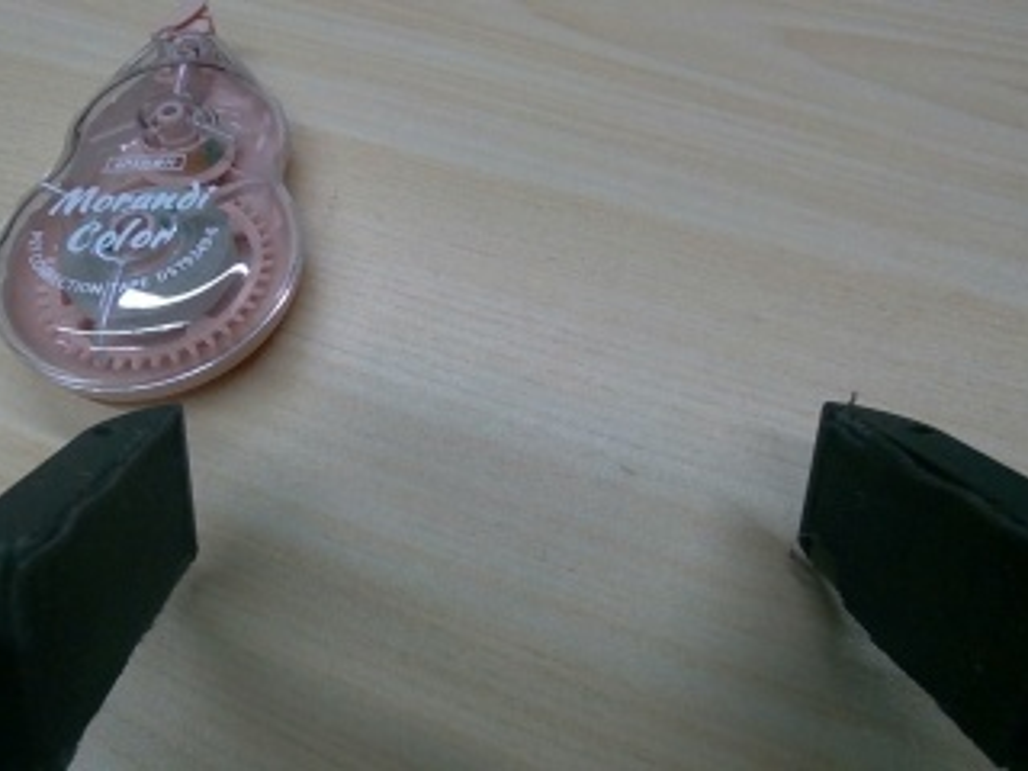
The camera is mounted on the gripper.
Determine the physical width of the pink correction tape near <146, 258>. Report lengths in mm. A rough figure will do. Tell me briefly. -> Edge to edge, the pink correction tape near <146, 258> spans 67 mm.
